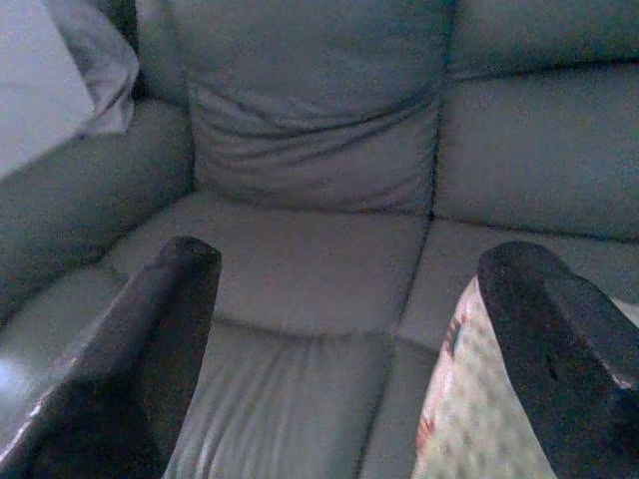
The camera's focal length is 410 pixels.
Tell me the distance from the camera to the spot at pixel <379, 61>. Roughly is fine.
In camera coordinates, the spot at pixel <379, 61> has a depth of 68 cm.

The spot at pixel <270, 326> vs the spot at pixel <285, 439>: is the first one farther from the camera?
yep

In terms of distance to the camera, which is greater: the spot at pixel <128, 109> or the spot at pixel <571, 274>?
Of the spot at pixel <128, 109> and the spot at pixel <571, 274>, the more distant from the viewpoint is the spot at pixel <128, 109>.

When you look at this picture and think about how far things are from the camera, which would you say is nearer, the spot at pixel <372, 52> or the spot at pixel <154, 114>?
Comparing the spot at pixel <372, 52> and the spot at pixel <154, 114>, the smaller distance from the camera belongs to the spot at pixel <372, 52>.

The spot at pixel <372, 52> is how far from the spot at pixel <270, 326>? Roughly is fine.
The actual distance between the spot at pixel <270, 326> and the spot at pixel <372, 52> is close to 47 cm.

